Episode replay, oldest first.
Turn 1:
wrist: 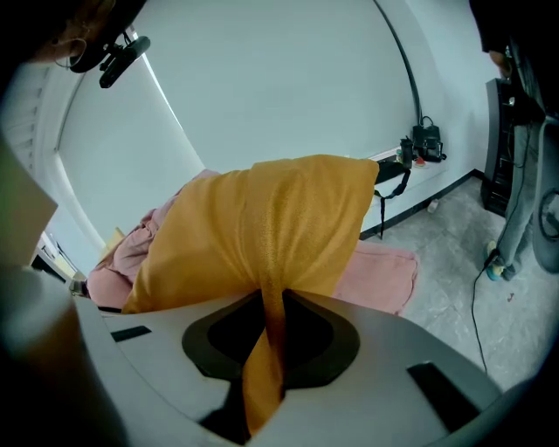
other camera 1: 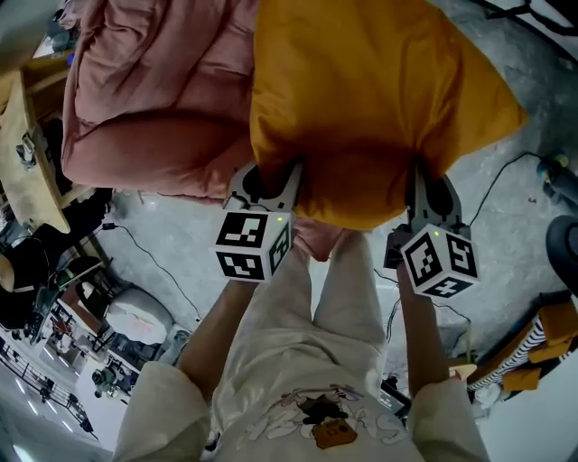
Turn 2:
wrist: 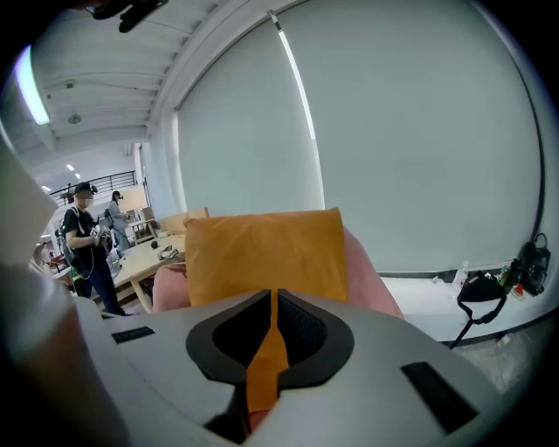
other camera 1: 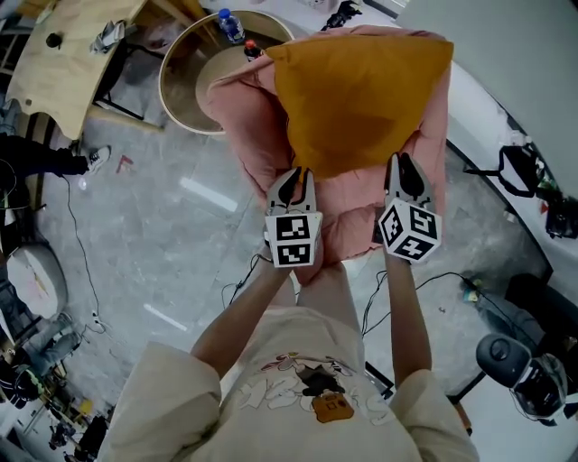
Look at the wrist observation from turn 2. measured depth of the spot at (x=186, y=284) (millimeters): 314
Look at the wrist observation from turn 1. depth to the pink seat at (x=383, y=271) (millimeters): 194
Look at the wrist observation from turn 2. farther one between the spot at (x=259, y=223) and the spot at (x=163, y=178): spot at (x=163, y=178)
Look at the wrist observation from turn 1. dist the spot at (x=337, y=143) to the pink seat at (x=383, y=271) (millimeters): 815
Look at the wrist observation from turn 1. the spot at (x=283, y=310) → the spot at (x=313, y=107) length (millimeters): 915
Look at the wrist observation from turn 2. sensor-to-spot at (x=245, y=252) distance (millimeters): 241
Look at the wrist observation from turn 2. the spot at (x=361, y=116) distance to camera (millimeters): 480
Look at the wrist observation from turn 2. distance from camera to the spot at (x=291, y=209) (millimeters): 858
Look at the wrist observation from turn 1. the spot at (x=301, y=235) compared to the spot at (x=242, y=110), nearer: spot at (x=301, y=235)
